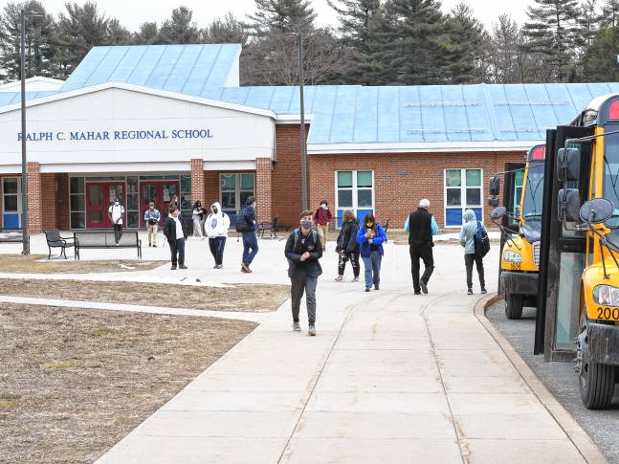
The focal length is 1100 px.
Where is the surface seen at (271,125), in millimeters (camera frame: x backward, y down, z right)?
(-47066, -4561, -1643)

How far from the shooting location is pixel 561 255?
10.3 meters

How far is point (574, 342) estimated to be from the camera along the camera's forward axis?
10.1 meters

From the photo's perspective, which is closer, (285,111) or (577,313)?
(577,313)

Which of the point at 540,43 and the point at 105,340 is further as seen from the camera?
the point at 540,43

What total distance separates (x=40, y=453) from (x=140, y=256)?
23885 mm

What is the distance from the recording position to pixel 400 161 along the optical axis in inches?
1820

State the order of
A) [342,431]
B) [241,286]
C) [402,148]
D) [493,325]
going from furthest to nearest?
[402,148] → [241,286] → [493,325] → [342,431]

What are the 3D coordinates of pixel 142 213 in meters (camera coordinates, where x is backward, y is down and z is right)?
(-51.71, -0.86, -7.88)

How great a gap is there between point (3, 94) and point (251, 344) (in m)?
45.4

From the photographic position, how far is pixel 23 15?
3460cm

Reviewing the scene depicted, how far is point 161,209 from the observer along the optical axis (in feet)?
168

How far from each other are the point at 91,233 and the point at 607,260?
24.9 m

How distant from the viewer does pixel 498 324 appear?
16.5 metres

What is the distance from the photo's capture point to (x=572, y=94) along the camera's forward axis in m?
50.1

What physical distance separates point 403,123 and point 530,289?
32.1 m

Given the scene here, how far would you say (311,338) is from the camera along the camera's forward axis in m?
14.7

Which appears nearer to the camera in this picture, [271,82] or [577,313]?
[577,313]

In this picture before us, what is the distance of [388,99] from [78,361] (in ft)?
130

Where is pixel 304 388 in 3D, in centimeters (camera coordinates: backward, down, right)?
(-1042, 149, -5)

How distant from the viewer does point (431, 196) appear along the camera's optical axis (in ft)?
152

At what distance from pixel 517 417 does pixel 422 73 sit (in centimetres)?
6760

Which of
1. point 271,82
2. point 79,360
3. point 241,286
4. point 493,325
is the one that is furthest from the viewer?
point 271,82
